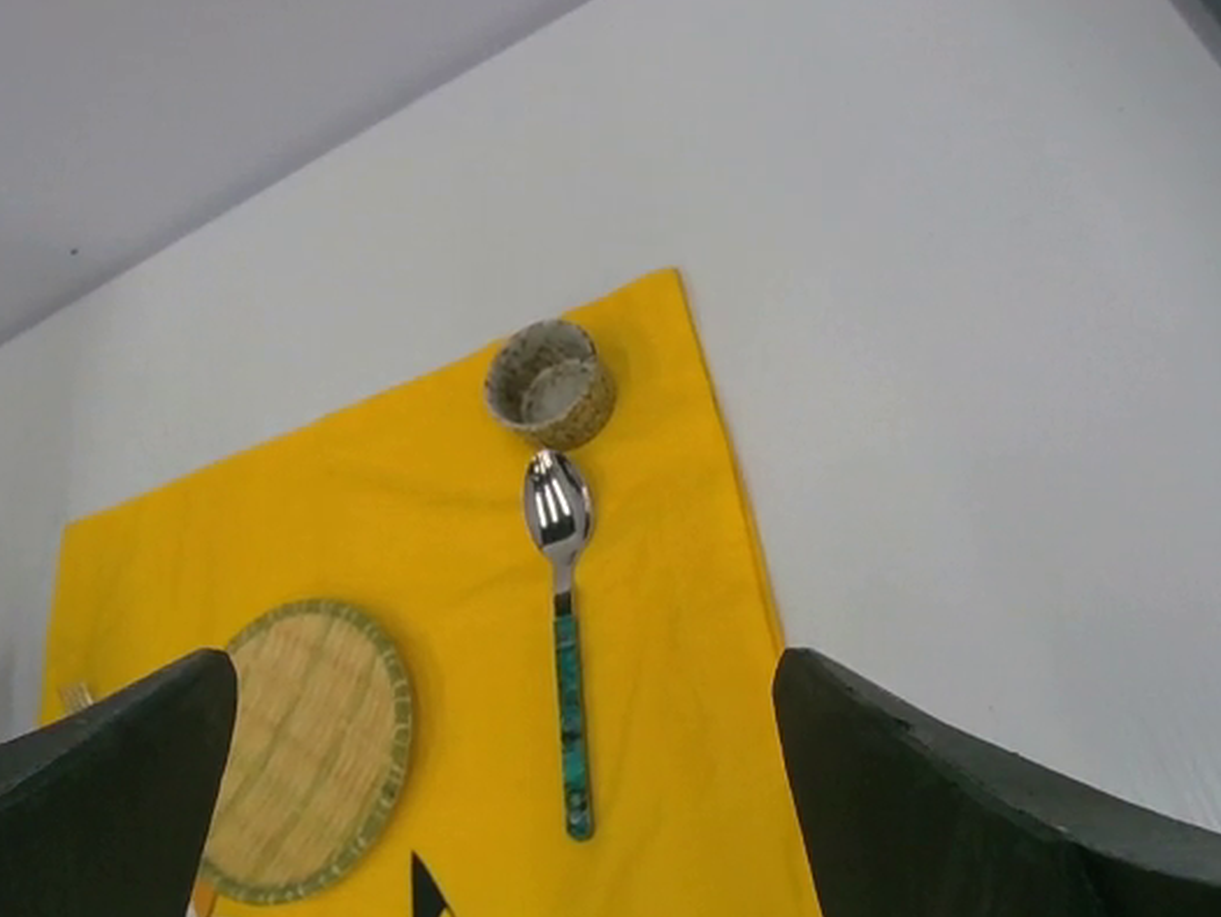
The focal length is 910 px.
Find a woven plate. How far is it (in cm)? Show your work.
Location: (321, 748)
Edges: (295, 900), (330, 603)
Size in pixels = sqrt((330 - 295)^2 + (900 - 603)^2) = 299 px
Actual size ≈ 17.6 cm
Distance = focal length * actual size / size in pixels = 910 * 17.6 / 299 = 53.6 cm
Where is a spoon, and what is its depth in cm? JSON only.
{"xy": [558, 500], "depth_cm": 50.9}
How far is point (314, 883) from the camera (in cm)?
50.9
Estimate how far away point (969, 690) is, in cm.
39.3
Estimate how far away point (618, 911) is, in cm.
42.7
